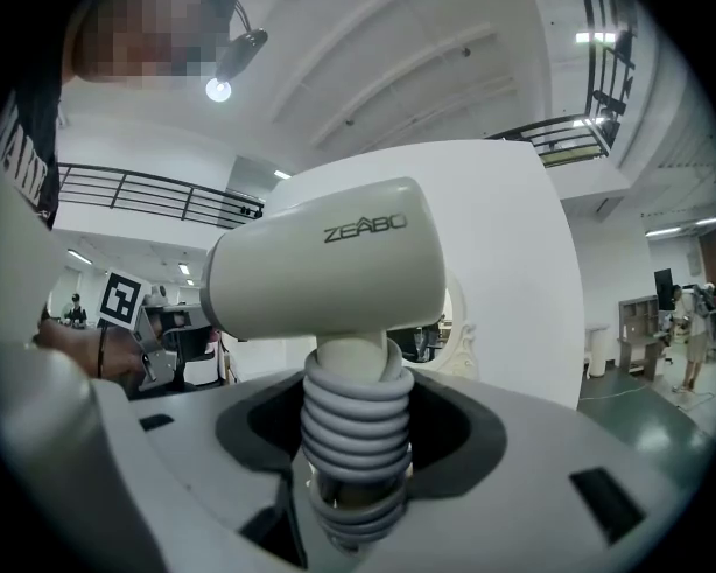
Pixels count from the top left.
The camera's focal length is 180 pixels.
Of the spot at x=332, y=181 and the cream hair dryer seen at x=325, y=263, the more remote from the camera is the spot at x=332, y=181.
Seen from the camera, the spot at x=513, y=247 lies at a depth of 60.8 centimetres.
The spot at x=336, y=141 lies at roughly 411.8 centimetres from the camera.
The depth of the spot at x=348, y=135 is 398.2 centimetres.
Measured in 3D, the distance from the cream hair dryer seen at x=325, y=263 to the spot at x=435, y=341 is 91.1 centimetres.
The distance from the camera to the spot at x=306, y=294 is 6.5 centimetres.
